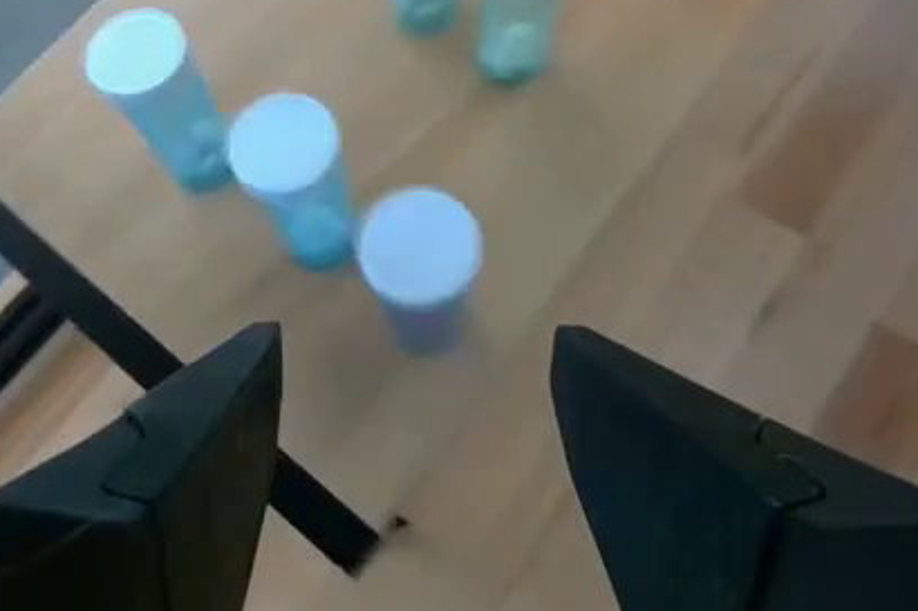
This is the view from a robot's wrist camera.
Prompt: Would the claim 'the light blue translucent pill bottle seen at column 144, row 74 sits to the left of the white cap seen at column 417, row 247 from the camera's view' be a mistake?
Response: No

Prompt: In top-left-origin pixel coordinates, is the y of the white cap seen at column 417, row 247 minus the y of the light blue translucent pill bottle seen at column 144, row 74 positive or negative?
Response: Positive

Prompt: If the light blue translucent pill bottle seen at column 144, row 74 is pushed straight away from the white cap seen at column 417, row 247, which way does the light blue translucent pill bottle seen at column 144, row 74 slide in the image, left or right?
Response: Left

